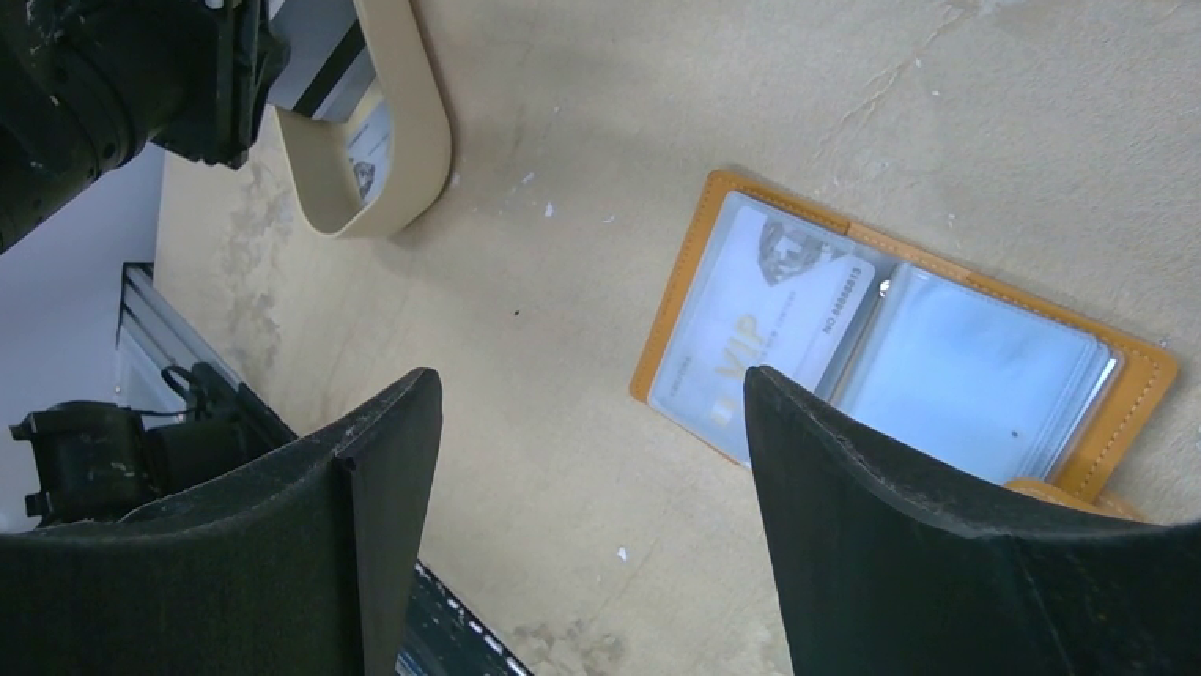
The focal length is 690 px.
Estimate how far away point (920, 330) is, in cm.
22.0
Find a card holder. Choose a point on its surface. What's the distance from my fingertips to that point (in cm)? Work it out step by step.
Where the fingertips would meet: at (590, 379), depth ≈ 15.0 cm
Card holder: at (1009, 385), depth ≈ 20.4 cm
Forward = object depth - fingertip depth = 20.4 - 15.0 = 5.4 cm
Right of the fingertips ≈ 12.6 cm
Down from the fingertips ≈ 0.8 cm
Total distance = √(forward² + right² + down²) = √(5.4² + 12.6² + 0.8²) = 13.7 cm
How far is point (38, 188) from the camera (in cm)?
21.2
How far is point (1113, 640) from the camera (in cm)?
4.8
